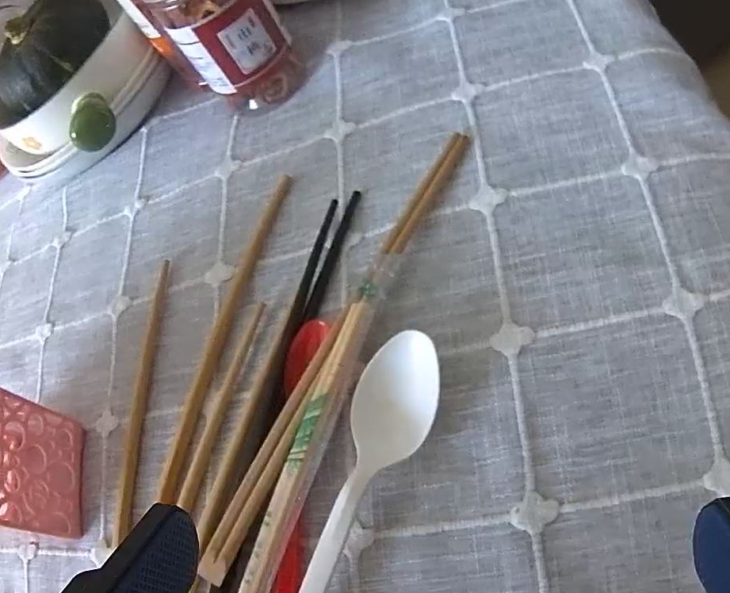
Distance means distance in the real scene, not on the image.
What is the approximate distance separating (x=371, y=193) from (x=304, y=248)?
0.043 metres

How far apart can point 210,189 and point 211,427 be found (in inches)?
5.77

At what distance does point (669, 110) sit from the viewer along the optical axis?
24.4 centimetres

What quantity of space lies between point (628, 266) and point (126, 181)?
32.1cm

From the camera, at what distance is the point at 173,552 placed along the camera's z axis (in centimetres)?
9.9

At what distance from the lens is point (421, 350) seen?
8.89 inches

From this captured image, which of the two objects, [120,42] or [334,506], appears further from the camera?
[120,42]

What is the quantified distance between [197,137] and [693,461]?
1.113 ft

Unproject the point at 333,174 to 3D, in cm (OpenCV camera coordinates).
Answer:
(-1.8, -6.5, 30.5)

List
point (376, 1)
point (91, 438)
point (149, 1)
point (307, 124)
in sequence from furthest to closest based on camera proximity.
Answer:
1. point (376, 1)
2. point (307, 124)
3. point (91, 438)
4. point (149, 1)

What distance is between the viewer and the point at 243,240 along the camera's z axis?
1.020 ft

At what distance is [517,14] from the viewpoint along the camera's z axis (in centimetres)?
30.8

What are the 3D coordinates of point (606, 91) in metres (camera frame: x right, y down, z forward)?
(0.119, -0.106, 0.262)

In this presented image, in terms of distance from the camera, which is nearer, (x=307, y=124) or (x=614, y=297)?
(x=614, y=297)

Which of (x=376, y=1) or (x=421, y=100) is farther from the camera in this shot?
(x=376, y=1)

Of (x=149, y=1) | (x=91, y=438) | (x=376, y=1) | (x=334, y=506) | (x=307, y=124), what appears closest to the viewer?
(x=334, y=506)

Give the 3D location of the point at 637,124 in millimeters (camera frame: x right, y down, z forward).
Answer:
(128, -85, 248)

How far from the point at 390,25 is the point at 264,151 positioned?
11.4cm

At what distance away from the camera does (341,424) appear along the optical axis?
0.244 m

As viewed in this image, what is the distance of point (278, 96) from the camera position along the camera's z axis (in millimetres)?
348

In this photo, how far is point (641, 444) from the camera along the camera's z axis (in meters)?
0.191

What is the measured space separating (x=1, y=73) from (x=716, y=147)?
465 millimetres

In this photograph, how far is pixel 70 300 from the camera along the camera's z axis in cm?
35.0
